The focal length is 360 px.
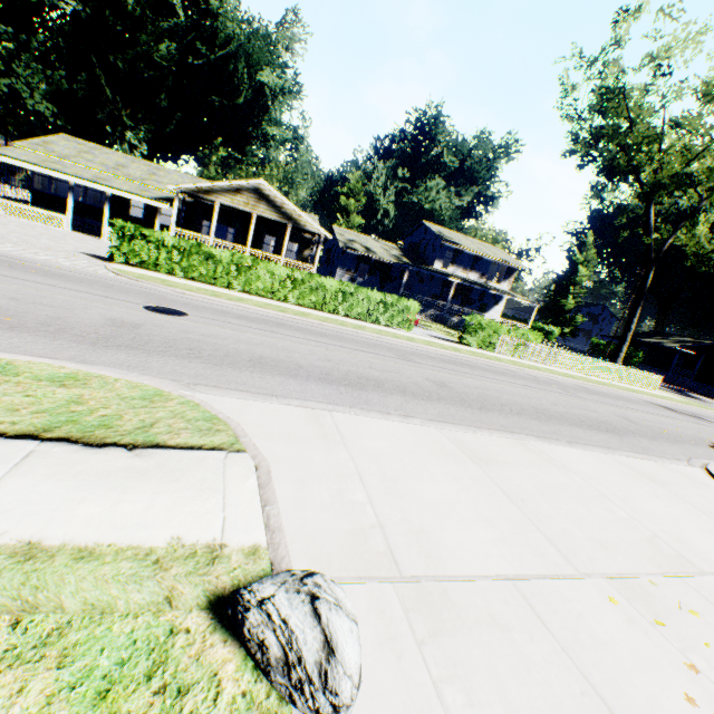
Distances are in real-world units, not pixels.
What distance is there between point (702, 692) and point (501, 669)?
1.74 m

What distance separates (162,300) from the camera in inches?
437

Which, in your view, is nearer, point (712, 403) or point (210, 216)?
point (210, 216)

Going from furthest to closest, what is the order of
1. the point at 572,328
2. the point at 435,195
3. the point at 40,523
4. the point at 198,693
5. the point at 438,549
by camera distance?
the point at 572,328
the point at 435,195
the point at 438,549
the point at 40,523
the point at 198,693

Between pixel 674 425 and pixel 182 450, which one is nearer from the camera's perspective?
pixel 182 450

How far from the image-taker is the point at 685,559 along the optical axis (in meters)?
4.62

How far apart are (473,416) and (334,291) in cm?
1180

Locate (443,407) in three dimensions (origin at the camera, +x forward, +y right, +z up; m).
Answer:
(8.15, 1.97, -1.16)

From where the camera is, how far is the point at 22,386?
414cm

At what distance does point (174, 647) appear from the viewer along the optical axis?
6.91ft

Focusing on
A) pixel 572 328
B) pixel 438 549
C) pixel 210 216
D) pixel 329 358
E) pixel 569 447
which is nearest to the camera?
pixel 438 549

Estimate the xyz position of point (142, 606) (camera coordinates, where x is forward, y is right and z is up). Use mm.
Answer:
(2266, -1363, -1582)

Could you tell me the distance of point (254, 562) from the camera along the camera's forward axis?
2.72 meters

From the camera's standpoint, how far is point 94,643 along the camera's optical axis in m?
2.02

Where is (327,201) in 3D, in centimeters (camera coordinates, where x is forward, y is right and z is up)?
(6359, -527, 2772)

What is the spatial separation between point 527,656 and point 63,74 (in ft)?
192

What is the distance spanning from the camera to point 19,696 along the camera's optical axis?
1.73 metres

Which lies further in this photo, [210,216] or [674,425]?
[210,216]

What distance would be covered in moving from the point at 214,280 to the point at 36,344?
485 inches

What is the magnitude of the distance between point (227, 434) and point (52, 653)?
251cm

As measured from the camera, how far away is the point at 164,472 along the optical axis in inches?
134

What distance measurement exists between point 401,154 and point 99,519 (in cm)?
6547

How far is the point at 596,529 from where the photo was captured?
4.71 meters
